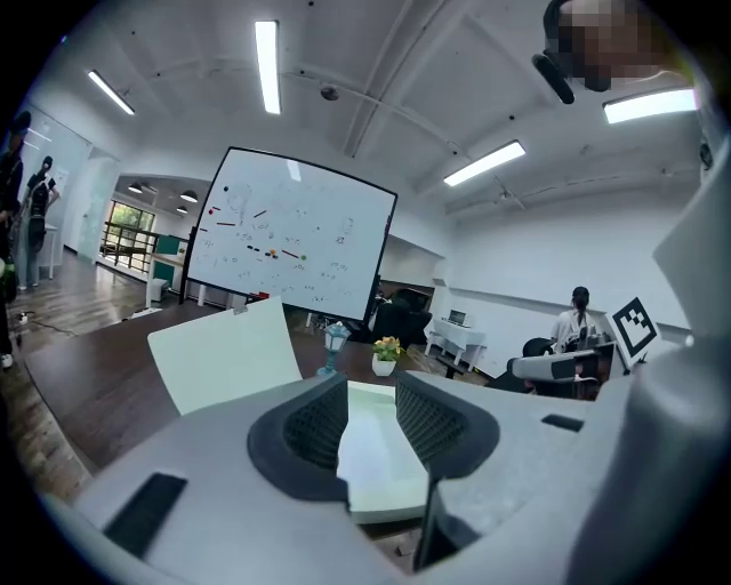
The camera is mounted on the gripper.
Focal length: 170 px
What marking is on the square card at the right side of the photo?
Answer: It has a blocky black-and-white pattern, like a printed marker code.
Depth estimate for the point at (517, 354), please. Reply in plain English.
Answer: 6.5 feet from the camera.
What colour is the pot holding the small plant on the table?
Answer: White.
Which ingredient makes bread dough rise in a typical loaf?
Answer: Yeast.
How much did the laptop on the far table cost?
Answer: Can't tell from the photo.
